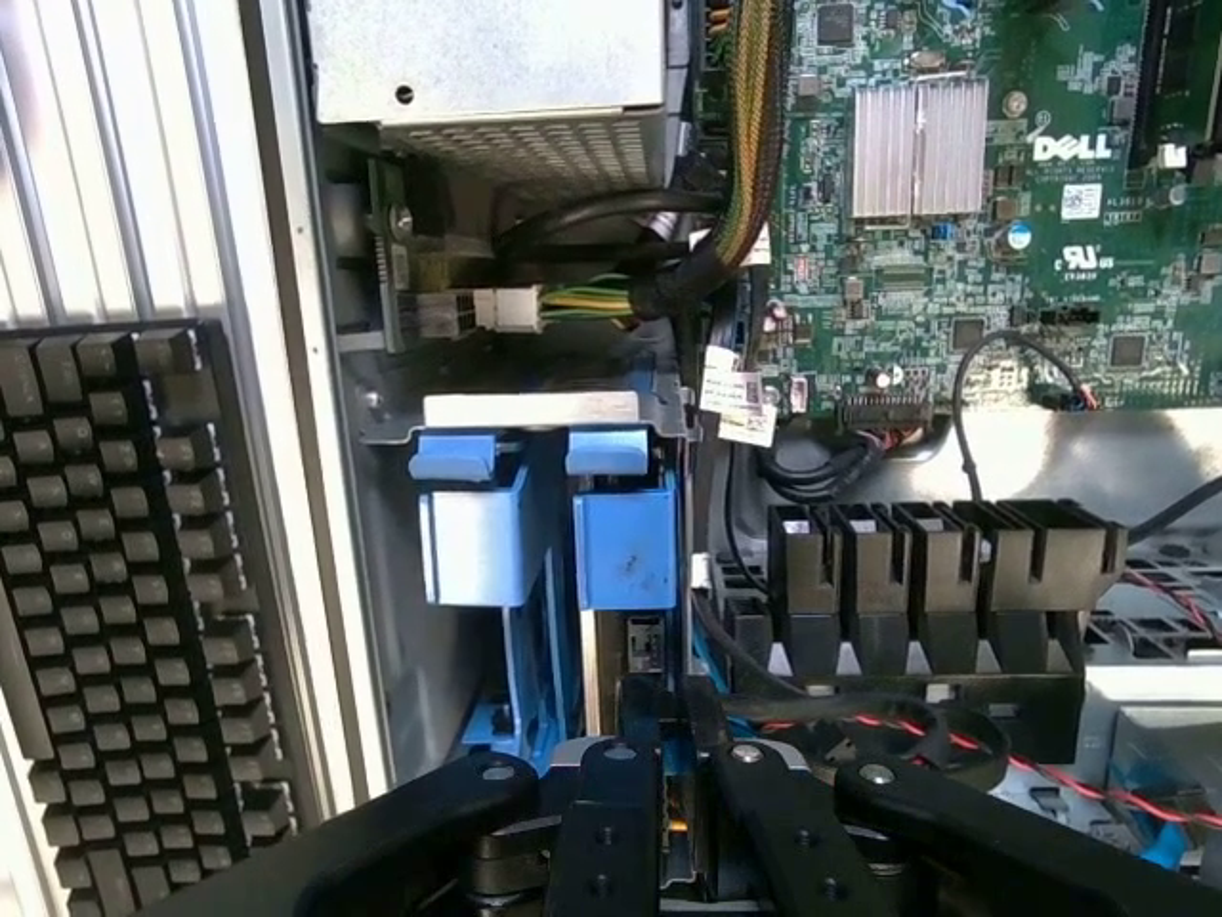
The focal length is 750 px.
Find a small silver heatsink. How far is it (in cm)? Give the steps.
Pixel: (919, 132)
Edges: (920, 83), (920, 214)
Size in the image = 214 - 83 = 131 px
Real size ~ 4.3 cm
Distance = focal length * real size / size in the image = 750 * 4.3 / 131 = 24.6 cm
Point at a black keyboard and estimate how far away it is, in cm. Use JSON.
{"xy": [142, 640], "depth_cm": 32.4}
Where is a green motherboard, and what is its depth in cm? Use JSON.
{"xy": [1041, 128], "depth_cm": 25.9}
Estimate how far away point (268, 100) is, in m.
0.13
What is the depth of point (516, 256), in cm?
23.5
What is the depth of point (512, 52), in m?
0.13
